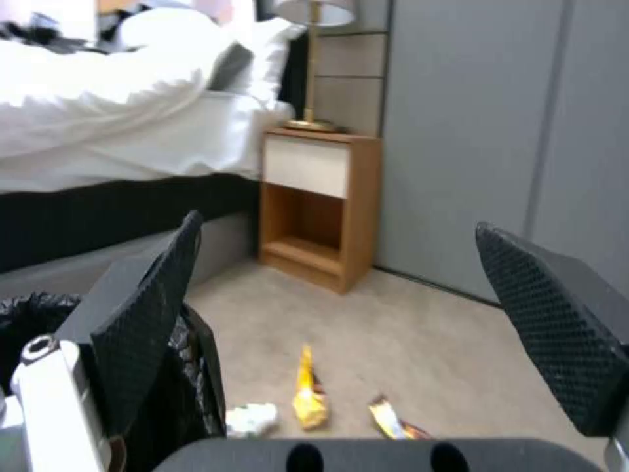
Point to a yellow wrapper, then give the depth in cm.
column 308, row 393, 69.7 cm
